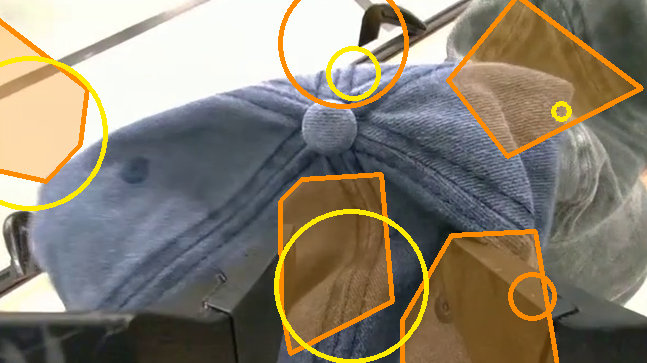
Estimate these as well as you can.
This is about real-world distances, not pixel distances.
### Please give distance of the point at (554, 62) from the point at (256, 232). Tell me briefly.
About 15 cm.

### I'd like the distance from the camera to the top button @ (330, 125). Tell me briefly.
I'd estimate 11 cm.

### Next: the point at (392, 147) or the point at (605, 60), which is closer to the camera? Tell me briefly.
Pretty sure it's the point at (392, 147).

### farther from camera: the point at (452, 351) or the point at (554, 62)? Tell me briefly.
The farther one is the point at (554, 62).

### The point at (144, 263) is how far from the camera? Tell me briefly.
Somewhere near 12 cm.

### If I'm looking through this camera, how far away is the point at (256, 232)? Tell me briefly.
Roughly 11 cm from the viewpoint.

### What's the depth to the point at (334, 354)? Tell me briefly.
About 10 cm.

